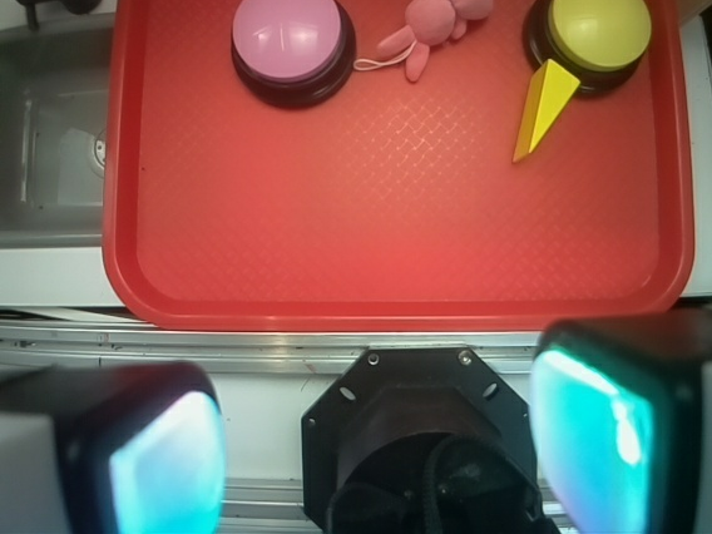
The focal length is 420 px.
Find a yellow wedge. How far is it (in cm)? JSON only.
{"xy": [543, 112], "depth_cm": 26.6}
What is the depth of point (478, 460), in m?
0.19
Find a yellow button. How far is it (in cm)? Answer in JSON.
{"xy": [599, 19], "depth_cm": 26.1}
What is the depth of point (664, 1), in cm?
29.0
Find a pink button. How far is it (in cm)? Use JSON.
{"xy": [290, 31], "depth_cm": 26.1}
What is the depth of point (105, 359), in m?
0.29
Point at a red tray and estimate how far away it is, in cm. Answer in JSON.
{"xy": [377, 258], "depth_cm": 29.0}
